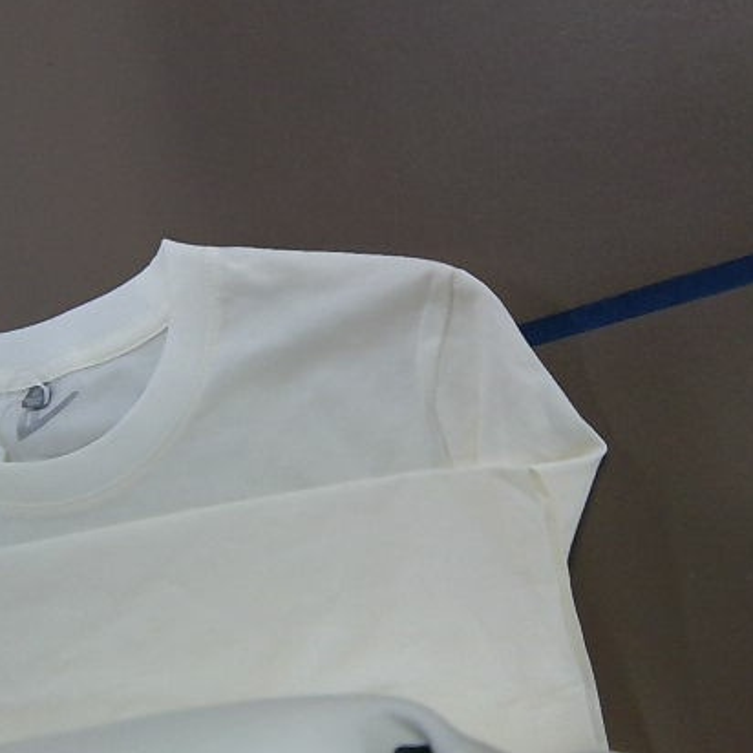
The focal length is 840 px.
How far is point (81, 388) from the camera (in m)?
0.390
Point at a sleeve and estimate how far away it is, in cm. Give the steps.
Pixel: (501, 408)
Endpoints: (449, 454), (552, 379)
Apparent size = √((552 − 449)² + (454 − 379)²) = 127 px
Physical size ≈ 5.1 cm
Depth = focal length × physical size / apparent size = 840 × 5.1 / 127 = 33.7 cm
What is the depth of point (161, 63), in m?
0.380
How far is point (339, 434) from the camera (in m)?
0.351
